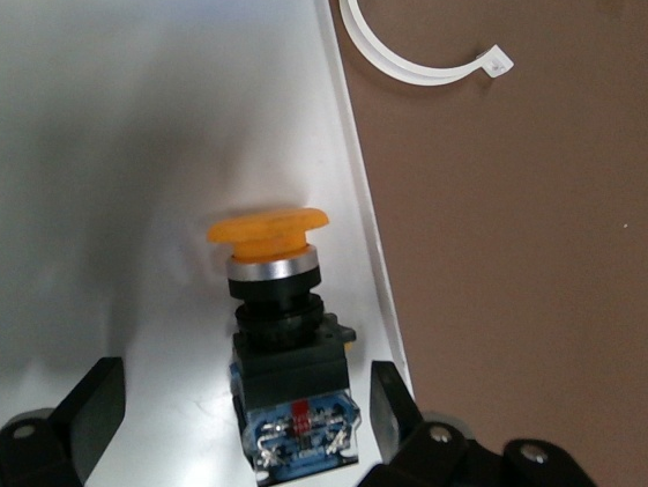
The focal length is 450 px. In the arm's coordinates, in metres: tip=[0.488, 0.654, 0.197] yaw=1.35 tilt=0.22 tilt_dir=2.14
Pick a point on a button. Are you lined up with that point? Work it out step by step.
Button: pixel (281, 338)
Where the gripper would land: (251, 374)
Gap right in the image: about 0.006 m
Gap up in the image: about 0.020 m
Image right, in the arm's axes = (cos(yaw), sin(yaw)) = (cos(1.35), sin(1.35)) = (0.219, 0.976)
Image up, in the arm's axes = (-sin(yaw), cos(yaw)) = (-0.976, 0.219)
Move = gap right * image right + gap up * image up = 0.006 * (0.219, 0.976) + 0.020 * (-0.976, 0.219) = (-0.018, 0.010) m
New position = tip + move = (0.488, 0.654) + (-0.018, 0.010) = (0.470, 0.664) m
Length of the move = sqrt((-0.018)^2 + 0.010^2) = 0.021 m
Lined up (within 0.02 m)? 0.021 >= 0.02, so no
